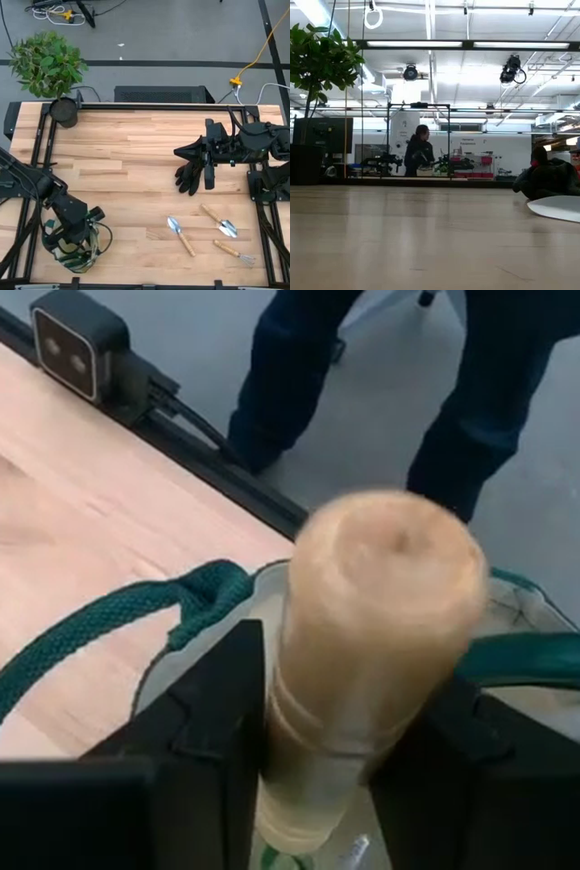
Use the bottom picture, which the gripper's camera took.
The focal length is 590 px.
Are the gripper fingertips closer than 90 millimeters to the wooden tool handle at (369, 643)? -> yes
